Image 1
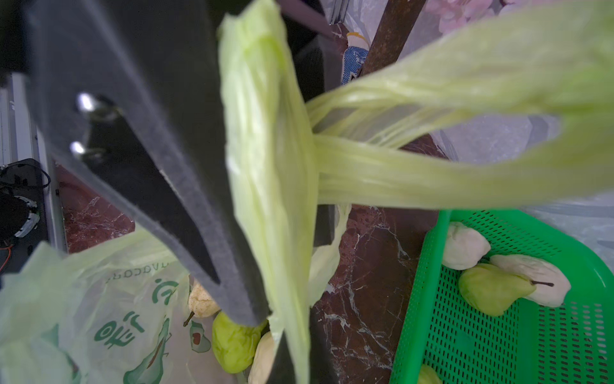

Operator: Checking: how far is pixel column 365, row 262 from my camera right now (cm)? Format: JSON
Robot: {"estimate_cm": 37.6}
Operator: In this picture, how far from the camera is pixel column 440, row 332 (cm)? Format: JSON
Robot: {"estimate_cm": 34.2}
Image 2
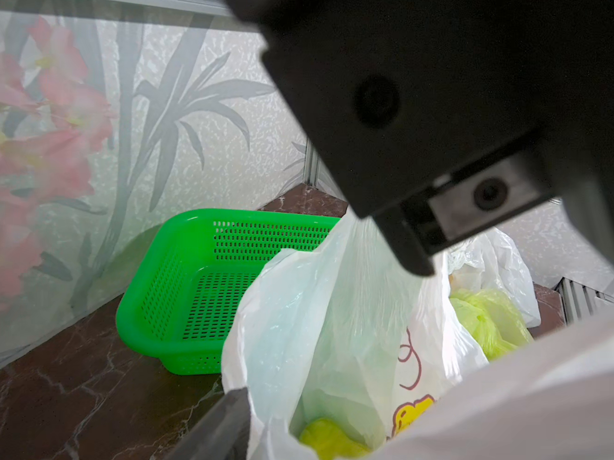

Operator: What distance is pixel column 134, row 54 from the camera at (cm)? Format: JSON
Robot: {"estimate_cm": 46.3}
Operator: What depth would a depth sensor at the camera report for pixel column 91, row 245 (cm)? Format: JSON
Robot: {"estimate_cm": 51.1}
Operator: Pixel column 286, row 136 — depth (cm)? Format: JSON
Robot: {"estimate_cm": 81.8}
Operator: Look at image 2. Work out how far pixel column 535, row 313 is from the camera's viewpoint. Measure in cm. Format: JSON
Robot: {"estimate_cm": 49.6}
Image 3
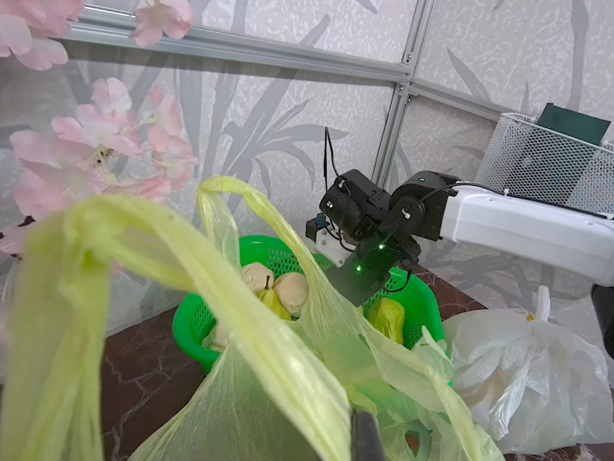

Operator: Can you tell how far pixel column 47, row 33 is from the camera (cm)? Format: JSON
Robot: {"estimate_cm": 22.2}
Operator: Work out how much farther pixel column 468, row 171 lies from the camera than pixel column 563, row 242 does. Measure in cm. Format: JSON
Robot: {"estimate_cm": 44.8}
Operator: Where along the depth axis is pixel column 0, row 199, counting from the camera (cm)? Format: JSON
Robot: {"estimate_cm": 40.6}
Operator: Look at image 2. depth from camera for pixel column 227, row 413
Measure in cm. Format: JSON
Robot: {"estimate_cm": 8.8}
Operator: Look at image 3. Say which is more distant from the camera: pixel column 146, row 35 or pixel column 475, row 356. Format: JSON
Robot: {"estimate": "pixel column 475, row 356"}
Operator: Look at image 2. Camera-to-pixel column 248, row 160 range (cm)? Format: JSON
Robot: {"estimate_cm": 72.8}
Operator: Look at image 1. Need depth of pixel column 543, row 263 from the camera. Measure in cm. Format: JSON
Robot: {"estimate_cm": 33.7}
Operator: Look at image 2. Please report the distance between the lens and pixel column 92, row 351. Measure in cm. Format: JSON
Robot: {"estimate_cm": 46.2}
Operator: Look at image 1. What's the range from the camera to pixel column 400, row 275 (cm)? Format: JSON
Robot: {"estimate_cm": 37.5}
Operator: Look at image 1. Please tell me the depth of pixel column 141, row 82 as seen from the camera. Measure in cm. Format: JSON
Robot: {"estimate_cm": 4.0}
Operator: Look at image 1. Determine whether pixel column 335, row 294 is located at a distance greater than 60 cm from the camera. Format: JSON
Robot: {"estimate": false}
